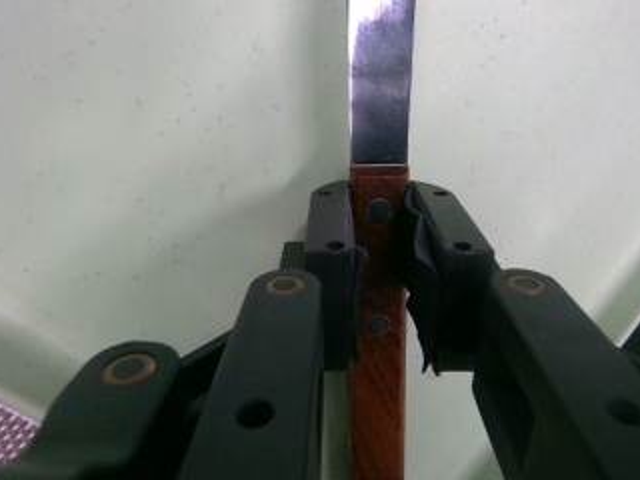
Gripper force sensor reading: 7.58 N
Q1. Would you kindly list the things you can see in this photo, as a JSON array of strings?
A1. ["dark robotic gripper", "utensil with a metal blade and a wooden handle", "pale speckled tray or bin", "purplish patterned surface"]

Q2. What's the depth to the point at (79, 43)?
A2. Roughly 0.087 meters from the viewpoint.

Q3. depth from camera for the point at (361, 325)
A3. Roughly 0.101 meters.

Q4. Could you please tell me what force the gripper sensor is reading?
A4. The gripper force sensor is reading 7.58 N.

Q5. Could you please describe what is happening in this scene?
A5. A dark robotic gripper is holding a utensil by its reddish-brown wooden handle, with the shiny metal blade pointing away from the camera. Behind it is a pale, speckled surface with raised sides, like the inside of a tray or bin. A bit of a purplish patterned surface shows in the lower left corner.

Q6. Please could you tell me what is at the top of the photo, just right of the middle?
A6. A shiny metal blade

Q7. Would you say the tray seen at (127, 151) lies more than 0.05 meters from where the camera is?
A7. Yep.

